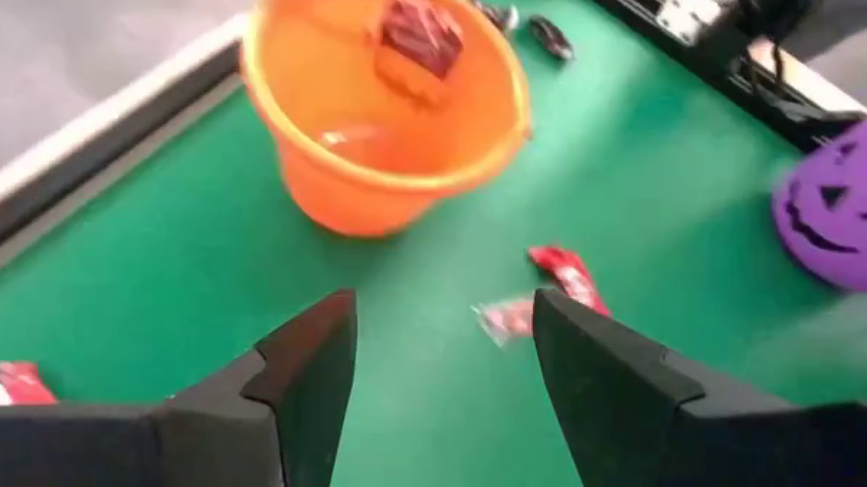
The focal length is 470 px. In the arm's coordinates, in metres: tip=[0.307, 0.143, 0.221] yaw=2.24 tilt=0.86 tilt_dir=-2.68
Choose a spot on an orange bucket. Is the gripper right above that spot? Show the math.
Orange bucket: pixel (385, 100)
Where the gripper would land: (344, 419)
Error right in the image ≈ 0.011 m
Error up in the image ≈ 0.232 m
Image right, in the arm's axes = (cos(yaw), sin(yaw)) = (cos(2.24), sin(2.24)) = (-0.620, 0.784)
Image up, in the arm's axes = (-sin(yaw), cos(yaw)) = (-0.784, -0.620)
Move = error right × image right + error up × image up = 0.011 × (-0.620, 0.784) + 0.232 × (-0.784, -0.620) = (-0.189, -0.135) m
Target = tip + move = (0.307, 0.143) + (-0.189, -0.135) = (0.118, 0.008) m
Length of the move = √((-0.189)² + (-0.135)²) = 0.232 m
Lined up (within 0.02 m)? 0.232 ≥ 0.02, so no
